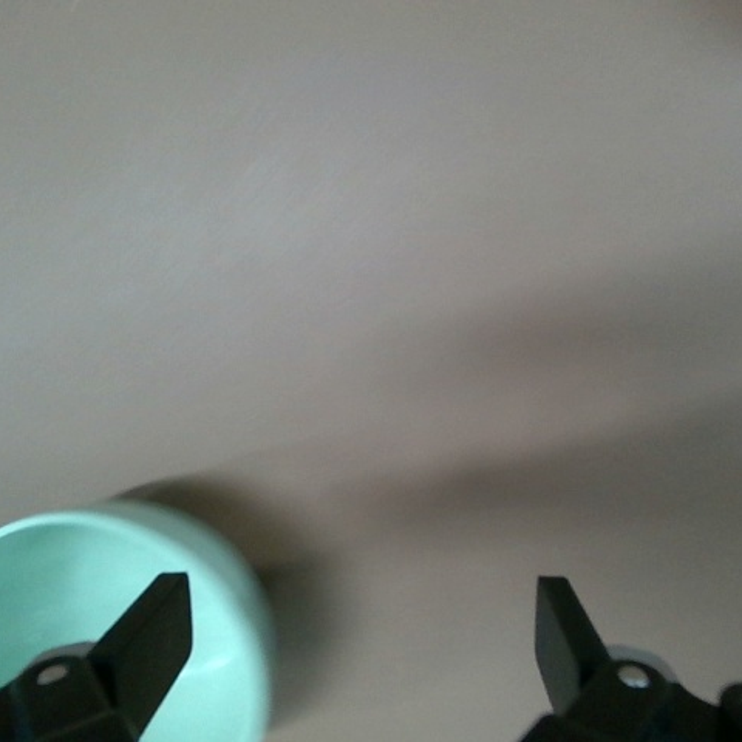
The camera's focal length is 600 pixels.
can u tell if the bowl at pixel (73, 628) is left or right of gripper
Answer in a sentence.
For alignment with the bowl at pixel (73, 628), the direction of travel is left.
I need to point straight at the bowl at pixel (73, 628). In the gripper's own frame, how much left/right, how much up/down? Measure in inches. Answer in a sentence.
The in-plane displacement from the gripper axis to the bowl at pixel (73, 628) amounts to 5.5 inches to the left and 2.6 inches down.
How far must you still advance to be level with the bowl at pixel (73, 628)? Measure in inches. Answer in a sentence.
Projected onto the approach axis, the distance from the fingertips to the bowl at pixel (73, 628) comes to 3.8 inches.
